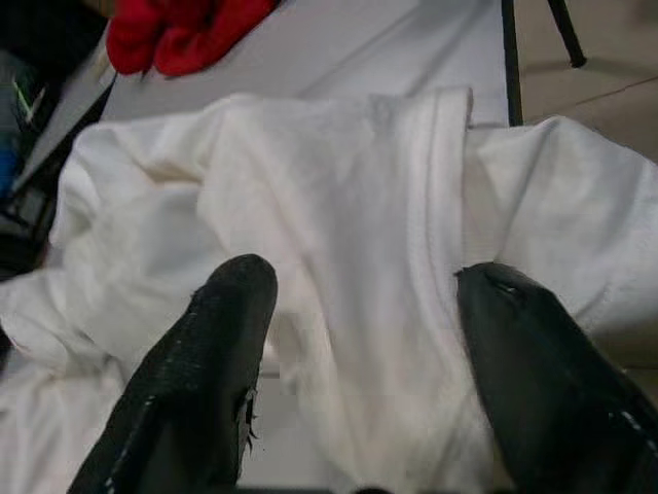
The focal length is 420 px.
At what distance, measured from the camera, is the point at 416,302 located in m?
0.106

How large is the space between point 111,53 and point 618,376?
696 millimetres

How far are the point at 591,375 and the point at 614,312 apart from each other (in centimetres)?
5.4

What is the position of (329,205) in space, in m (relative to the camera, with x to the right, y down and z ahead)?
(0.000, -0.013, 0.122)

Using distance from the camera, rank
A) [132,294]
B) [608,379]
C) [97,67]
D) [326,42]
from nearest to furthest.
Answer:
[608,379] < [132,294] < [326,42] < [97,67]

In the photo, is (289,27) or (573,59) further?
(573,59)

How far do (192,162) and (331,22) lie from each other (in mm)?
185

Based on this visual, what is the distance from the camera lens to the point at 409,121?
12.9 cm

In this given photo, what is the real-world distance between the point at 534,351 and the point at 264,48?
13.99 inches

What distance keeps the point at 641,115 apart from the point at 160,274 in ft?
3.206

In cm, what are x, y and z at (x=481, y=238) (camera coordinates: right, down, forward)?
(4.4, -0.3, 12.1)

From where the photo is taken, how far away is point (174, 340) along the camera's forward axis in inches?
2.66

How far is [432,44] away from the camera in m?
0.225

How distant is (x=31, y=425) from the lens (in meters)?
0.273

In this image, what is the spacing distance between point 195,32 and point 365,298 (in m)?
0.433

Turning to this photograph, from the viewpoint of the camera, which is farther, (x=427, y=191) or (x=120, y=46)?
(x=120, y=46)

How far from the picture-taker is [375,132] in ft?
0.425

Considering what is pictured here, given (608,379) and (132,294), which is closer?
(608,379)

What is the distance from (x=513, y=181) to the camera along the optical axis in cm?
12.2

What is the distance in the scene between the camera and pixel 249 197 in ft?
0.436

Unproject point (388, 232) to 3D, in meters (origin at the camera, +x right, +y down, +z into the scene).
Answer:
(0.016, -0.005, 0.118)

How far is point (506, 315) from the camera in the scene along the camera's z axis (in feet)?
0.257

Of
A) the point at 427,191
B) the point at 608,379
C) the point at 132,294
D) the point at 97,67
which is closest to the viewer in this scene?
the point at 608,379
